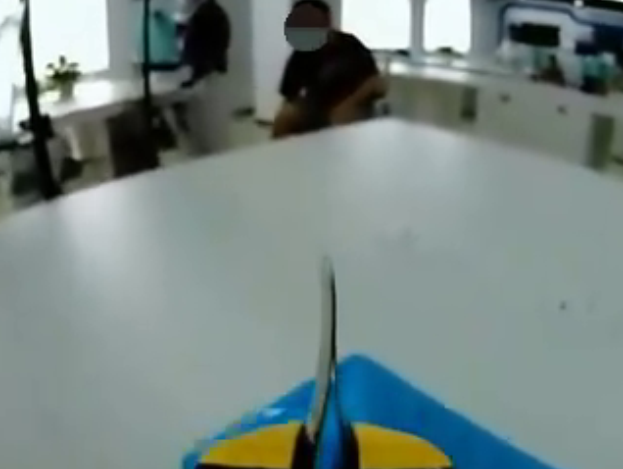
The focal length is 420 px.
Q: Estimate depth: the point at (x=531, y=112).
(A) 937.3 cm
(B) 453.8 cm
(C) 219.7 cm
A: (C)
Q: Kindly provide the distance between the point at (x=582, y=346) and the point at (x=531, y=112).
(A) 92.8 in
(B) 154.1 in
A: (A)
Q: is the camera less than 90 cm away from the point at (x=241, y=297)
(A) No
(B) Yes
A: (B)
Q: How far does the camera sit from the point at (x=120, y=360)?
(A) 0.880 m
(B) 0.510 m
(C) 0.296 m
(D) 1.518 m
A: (C)
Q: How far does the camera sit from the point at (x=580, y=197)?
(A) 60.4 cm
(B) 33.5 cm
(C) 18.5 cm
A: (A)
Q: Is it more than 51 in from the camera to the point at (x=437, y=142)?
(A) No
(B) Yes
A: (A)
